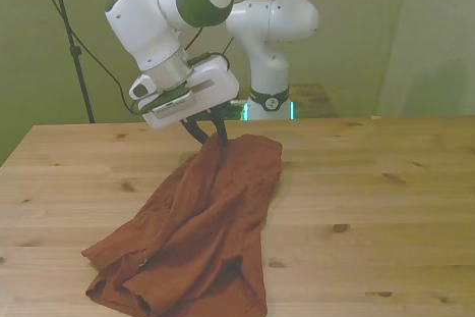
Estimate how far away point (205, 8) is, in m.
0.632
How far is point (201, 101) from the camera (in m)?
0.748
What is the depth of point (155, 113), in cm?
78.8
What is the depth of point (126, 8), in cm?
64.2
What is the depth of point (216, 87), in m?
0.723
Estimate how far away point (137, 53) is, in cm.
68.5
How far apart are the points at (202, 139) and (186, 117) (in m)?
0.058
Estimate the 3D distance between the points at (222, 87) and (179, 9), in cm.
15.1
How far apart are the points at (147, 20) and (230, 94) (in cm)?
19.0
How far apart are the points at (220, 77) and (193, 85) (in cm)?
5.4
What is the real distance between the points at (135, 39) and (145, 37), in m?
0.017
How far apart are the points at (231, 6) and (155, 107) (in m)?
0.241
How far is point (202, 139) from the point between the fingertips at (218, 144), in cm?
3.6
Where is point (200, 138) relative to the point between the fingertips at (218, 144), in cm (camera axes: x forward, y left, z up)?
-1.6, 3.5, 1.2
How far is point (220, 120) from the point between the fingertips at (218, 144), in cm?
5.8
